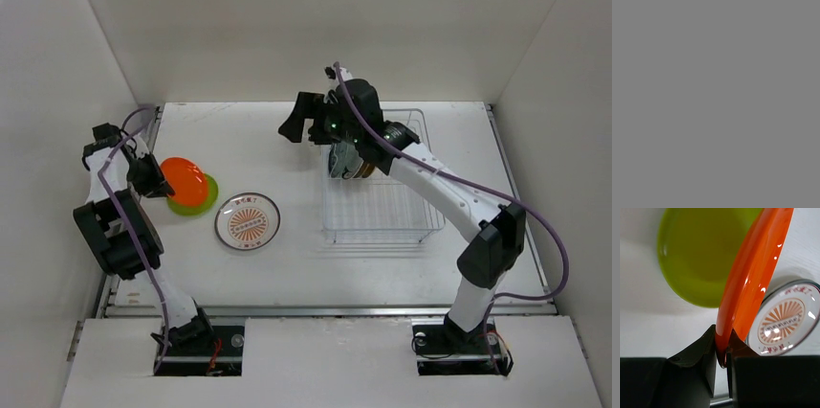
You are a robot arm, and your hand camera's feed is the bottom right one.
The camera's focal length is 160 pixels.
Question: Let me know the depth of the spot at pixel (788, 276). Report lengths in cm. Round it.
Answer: Its depth is about 27 cm.

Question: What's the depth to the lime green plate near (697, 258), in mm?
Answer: Close to 196 mm.

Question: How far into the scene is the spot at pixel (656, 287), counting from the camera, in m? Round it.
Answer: That's 0.20 m.

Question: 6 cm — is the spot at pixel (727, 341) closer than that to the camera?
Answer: nope

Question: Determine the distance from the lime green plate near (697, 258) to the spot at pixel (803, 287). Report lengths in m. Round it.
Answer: 0.19 m

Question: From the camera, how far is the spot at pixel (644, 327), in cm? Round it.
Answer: 22 cm, roughly.

